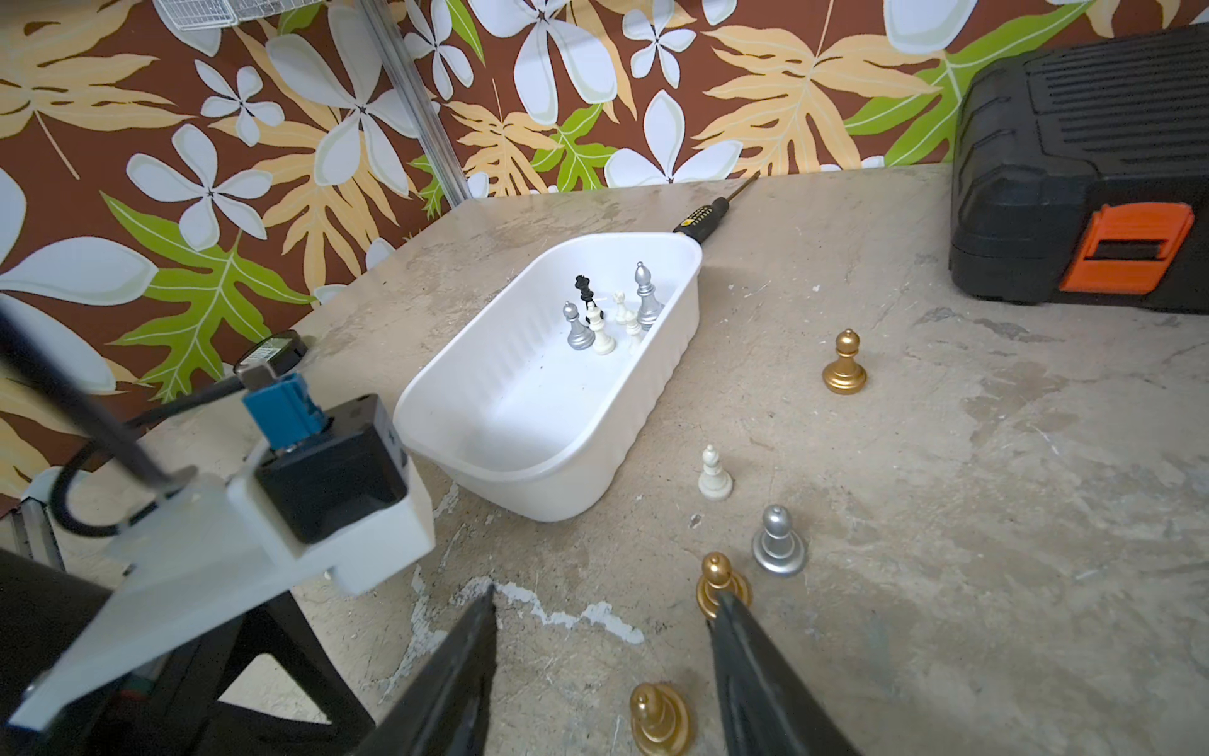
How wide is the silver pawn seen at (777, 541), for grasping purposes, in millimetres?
25
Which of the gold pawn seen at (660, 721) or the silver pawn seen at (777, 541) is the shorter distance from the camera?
gold pawn
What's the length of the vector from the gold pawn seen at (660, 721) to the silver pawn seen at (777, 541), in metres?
0.090
